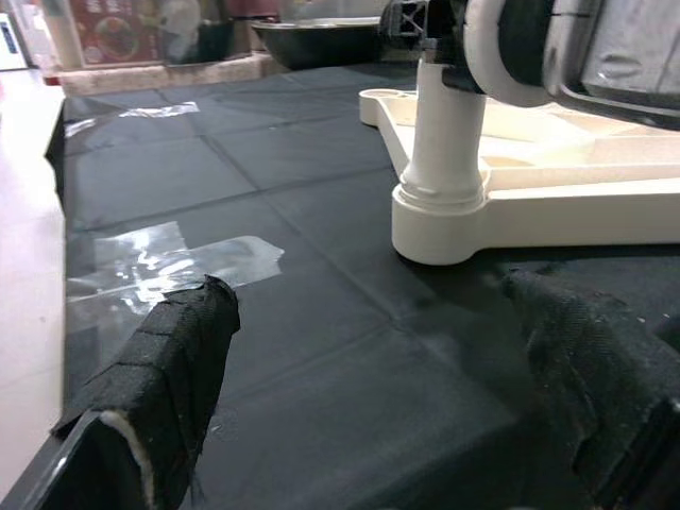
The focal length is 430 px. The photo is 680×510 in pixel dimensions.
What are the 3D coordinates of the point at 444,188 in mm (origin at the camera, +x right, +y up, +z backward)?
(55, 34, -223)

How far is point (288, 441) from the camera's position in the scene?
15.0cm

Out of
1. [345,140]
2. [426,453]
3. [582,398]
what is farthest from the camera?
[345,140]

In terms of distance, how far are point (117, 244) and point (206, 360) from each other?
22.7 centimetres

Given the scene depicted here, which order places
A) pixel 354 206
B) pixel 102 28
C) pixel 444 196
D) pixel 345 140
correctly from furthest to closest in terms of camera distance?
1. pixel 102 28
2. pixel 345 140
3. pixel 354 206
4. pixel 444 196

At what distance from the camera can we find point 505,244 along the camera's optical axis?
9.98 inches

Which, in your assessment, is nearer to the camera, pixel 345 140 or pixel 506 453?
pixel 506 453

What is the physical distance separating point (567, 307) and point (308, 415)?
0.107 m

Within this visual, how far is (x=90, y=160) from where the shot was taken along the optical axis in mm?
428

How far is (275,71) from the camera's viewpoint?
908mm

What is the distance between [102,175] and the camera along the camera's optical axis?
391 mm

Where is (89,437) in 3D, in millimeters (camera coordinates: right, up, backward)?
(-32, -23, -56)

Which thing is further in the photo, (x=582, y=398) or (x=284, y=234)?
(x=284, y=234)

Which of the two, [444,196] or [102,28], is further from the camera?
[102,28]

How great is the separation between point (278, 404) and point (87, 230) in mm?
214

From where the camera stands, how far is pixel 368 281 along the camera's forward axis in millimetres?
232

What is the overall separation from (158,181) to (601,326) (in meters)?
0.368

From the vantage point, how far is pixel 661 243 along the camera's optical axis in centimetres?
25.5

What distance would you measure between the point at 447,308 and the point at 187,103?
0.591 m

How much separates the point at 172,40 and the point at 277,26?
206 millimetres

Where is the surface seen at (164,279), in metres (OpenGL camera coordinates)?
(-0.095, -0.014, -0.239)

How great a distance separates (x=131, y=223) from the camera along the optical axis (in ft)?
0.992

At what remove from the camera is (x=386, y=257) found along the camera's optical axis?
0.253 meters
